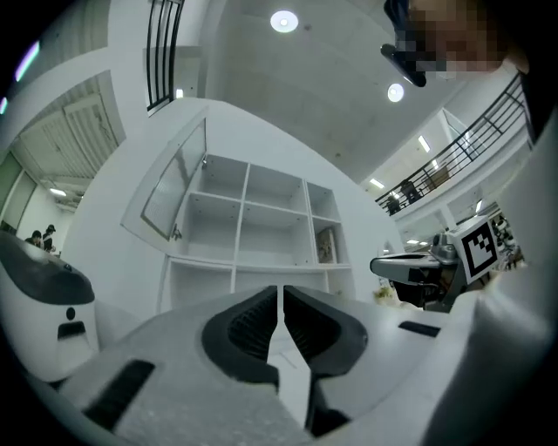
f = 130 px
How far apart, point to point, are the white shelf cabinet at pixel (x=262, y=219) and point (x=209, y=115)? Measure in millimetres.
1668 mm.

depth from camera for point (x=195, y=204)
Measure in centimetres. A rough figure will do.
65 cm.

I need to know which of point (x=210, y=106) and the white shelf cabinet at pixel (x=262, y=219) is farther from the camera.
Point (x=210, y=106).

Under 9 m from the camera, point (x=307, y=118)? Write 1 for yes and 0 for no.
1

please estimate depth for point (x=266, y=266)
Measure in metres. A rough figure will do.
0.57 m.

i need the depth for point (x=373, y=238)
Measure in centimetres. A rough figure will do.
143 cm.

